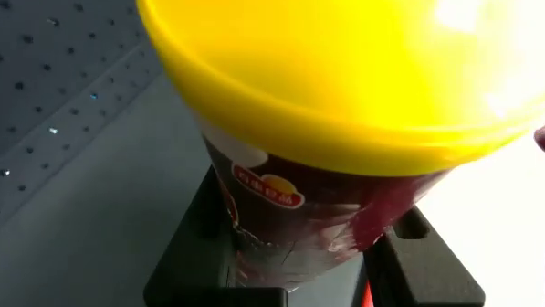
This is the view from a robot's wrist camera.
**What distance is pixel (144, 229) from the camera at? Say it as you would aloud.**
twenty-six centimetres

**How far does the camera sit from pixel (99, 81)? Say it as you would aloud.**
thirty centimetres

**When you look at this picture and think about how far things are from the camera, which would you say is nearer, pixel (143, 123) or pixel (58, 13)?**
pixel (58, 13)

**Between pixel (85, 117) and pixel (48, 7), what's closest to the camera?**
pixel (48, 7)

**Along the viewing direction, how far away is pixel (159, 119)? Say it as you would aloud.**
thirty-three centimetres

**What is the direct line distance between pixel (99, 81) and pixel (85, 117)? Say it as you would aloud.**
four centimetres

